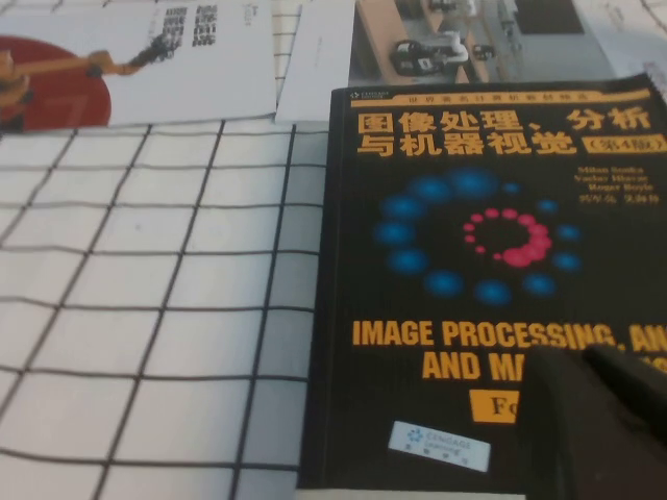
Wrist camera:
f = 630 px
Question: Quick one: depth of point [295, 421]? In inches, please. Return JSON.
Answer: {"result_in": 10.4}

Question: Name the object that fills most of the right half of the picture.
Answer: a black book

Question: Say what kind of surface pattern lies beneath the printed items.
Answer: a white cloth with a dark grid

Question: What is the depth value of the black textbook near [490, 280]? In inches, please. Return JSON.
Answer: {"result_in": 10.5}

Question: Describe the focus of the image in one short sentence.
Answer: The image is somewhat soft and blurry, though the large lettering is still readable.

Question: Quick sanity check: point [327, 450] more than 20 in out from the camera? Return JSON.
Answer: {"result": false}

